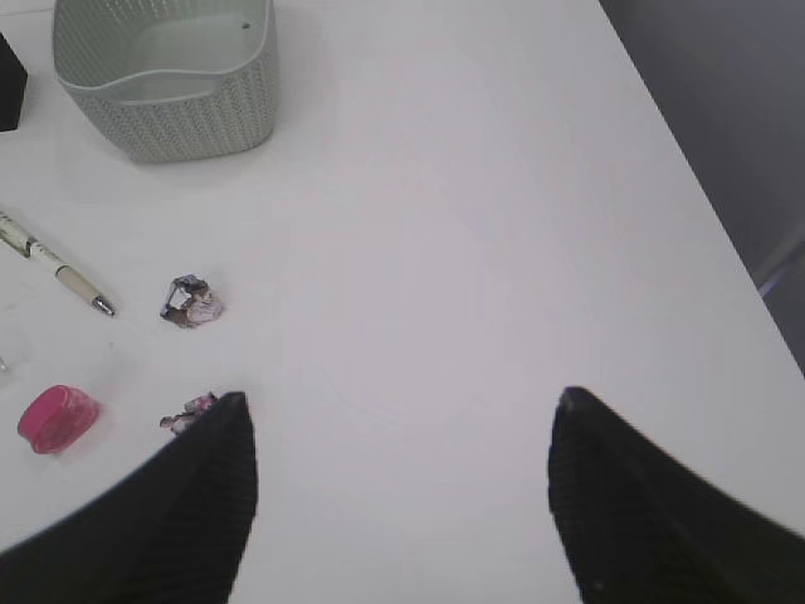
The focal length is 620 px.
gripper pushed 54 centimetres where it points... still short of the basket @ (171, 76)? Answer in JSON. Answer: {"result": false}
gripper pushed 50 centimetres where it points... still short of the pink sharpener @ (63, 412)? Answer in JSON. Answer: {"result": false}
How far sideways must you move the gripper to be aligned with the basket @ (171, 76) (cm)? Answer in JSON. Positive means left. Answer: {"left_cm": 14.5}
